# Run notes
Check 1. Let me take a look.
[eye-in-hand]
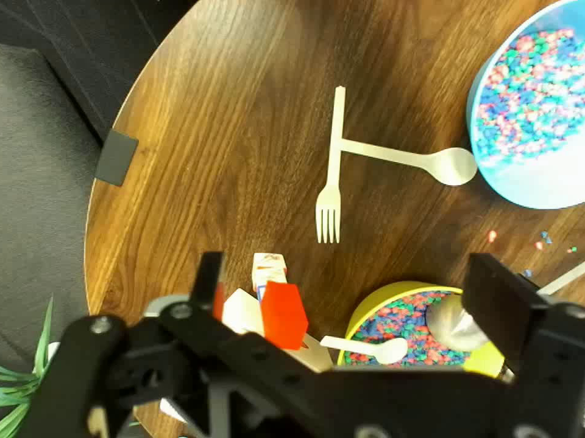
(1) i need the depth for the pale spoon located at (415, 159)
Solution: The pale spoon located at (415, 159) sits about 17.6 in away.
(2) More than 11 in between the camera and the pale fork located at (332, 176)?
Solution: Yes.
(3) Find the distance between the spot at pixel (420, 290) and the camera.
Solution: About 17.0 in.
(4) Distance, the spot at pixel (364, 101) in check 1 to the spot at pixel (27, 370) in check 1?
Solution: Looks like 47.2 in.
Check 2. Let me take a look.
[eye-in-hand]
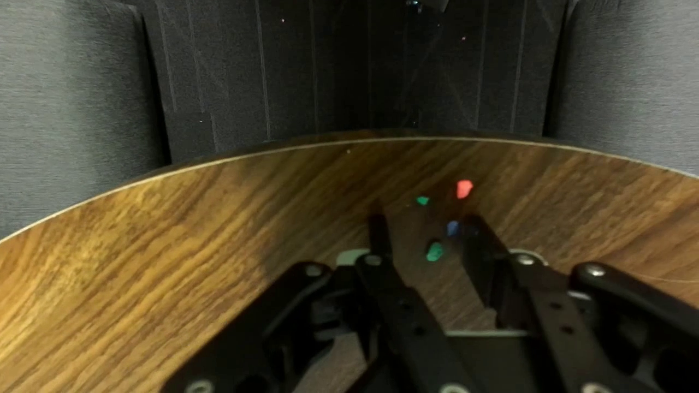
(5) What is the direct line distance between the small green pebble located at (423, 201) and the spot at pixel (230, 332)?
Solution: 3.8 in or so.
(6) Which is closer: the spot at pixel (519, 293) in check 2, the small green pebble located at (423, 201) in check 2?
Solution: It looks like the spot at pixel (519, 293) in check 2 is nearer.
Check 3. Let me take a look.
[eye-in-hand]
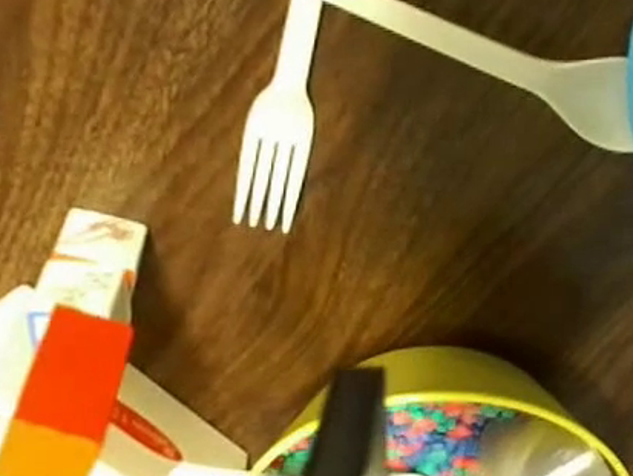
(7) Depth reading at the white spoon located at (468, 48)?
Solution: Maybe 15.9 in.
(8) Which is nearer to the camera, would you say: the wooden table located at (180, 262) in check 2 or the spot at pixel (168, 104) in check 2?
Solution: The wooden table located at (180, 262) in check 2, I think.
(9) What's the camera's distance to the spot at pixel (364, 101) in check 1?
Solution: Roughly 16.7 in.
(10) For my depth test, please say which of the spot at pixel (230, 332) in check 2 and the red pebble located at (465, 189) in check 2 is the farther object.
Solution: It's the red pebble located at (465, 189) in check 2.
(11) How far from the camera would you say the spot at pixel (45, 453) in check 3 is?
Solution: Estimated at 14.8 in.
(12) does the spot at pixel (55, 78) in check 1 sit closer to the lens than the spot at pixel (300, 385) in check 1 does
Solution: No.
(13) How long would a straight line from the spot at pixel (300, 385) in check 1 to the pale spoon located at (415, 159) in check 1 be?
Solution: Close to 15.5 in.
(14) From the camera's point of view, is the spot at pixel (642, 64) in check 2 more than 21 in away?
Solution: Yes.
